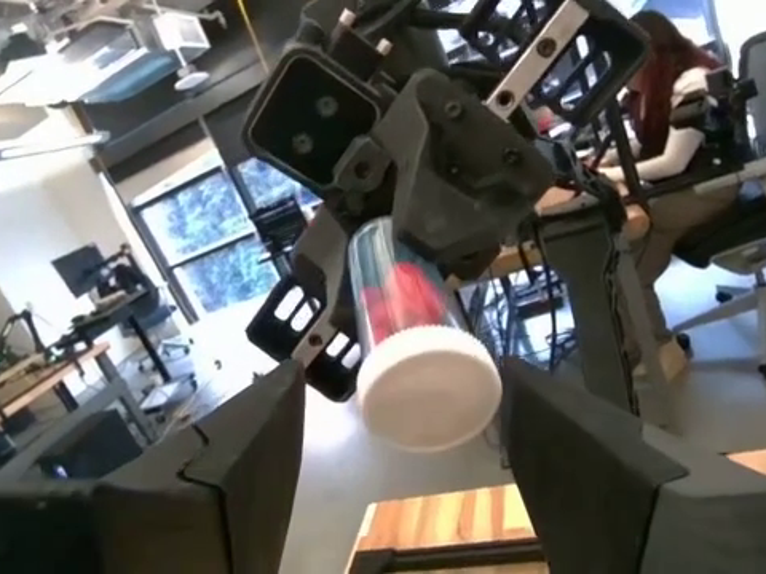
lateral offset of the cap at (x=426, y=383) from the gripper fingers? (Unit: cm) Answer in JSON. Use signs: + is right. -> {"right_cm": 0.4}
